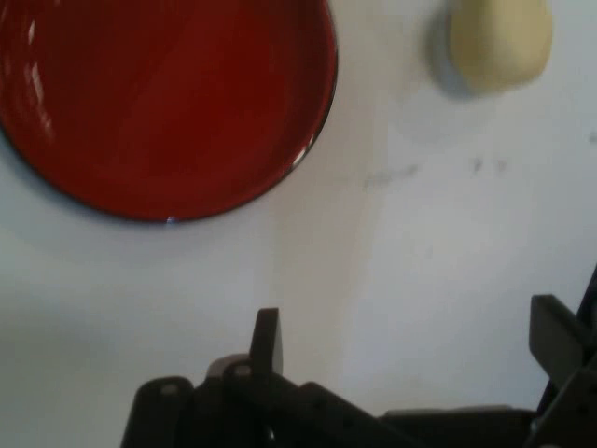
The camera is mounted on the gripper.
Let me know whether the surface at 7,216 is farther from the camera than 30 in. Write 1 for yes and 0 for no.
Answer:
0
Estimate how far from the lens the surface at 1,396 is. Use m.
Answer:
0.386
